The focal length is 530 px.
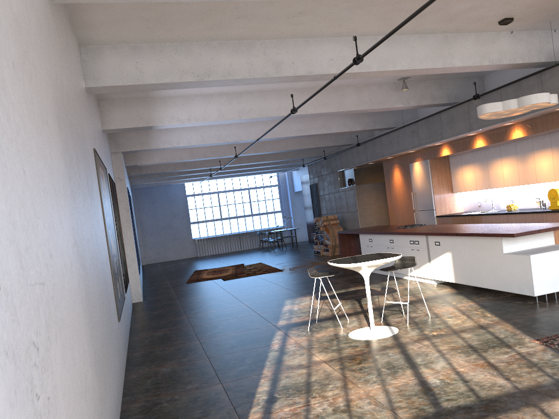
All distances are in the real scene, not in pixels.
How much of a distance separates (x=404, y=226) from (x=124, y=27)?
7.59 meters

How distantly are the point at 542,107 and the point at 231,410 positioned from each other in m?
6.08

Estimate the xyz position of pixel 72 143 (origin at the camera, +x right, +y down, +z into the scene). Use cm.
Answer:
(-159, -50, 419)

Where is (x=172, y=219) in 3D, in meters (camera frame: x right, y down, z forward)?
(-5.03, 0.49, 25.44)

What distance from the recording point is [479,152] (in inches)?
466

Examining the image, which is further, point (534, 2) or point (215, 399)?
point (534, 2)

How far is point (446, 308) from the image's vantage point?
290 inches

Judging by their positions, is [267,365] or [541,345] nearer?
[541,345]

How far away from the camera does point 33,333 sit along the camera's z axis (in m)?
1.91

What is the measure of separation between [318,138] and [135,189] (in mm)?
11632

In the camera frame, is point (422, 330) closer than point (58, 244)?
No

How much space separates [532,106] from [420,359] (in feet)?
13.7

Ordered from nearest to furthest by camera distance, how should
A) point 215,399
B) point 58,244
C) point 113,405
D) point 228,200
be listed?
1. point 58,244
2. point 113,405
3. point 215,399
4. point 228,200

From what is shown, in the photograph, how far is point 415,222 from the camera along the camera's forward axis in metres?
13.8

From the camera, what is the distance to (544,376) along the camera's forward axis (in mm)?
4333

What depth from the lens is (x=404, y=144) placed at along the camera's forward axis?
1305 cm

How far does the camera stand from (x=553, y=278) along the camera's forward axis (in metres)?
6.92

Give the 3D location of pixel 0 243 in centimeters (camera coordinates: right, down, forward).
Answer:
(-85, 10, 166)

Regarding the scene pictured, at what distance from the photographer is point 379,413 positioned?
405 centimetres

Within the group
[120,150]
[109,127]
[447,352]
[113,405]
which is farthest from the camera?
[120,150]

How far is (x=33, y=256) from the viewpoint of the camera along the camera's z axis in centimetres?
211

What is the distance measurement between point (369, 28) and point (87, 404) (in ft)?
19.8

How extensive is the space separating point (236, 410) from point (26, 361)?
3.10m
